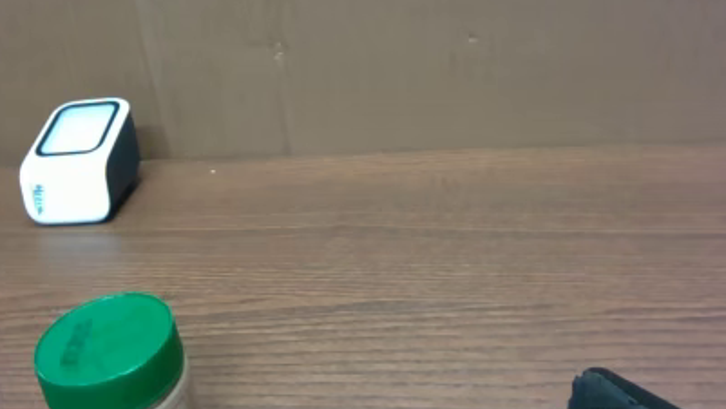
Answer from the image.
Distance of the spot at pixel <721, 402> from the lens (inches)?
~12.9 inches.
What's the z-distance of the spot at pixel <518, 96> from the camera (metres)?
~0.599 metres.
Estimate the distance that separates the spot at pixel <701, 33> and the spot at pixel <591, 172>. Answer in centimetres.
~15.5 centimetres.
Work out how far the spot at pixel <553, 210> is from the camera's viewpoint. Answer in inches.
~20.0 inches.
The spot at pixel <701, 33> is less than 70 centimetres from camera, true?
Yes.
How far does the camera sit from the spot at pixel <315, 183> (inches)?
~23.1 inches.
